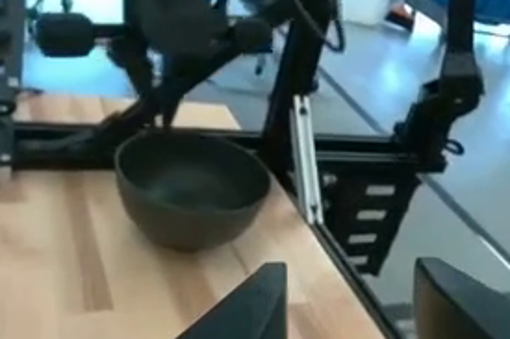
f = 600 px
Question: width of the black bowl at x=195, y=184 in centimetres?
Answer: 14.4 centimetres.

Question: Please report the distance between the lens and the black bowl at x=195, y=184. In centimetres, please.
Answer: 63.3 centimetres.

